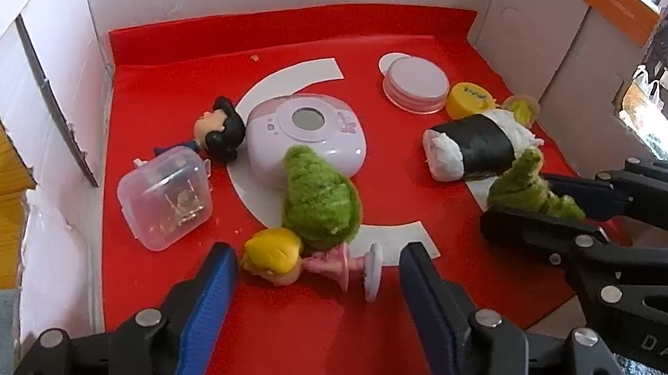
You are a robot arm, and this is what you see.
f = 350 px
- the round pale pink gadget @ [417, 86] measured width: 3.8 centimeters
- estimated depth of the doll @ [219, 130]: 14.5 centimeters
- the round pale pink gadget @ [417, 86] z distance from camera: 19.4 centimeters
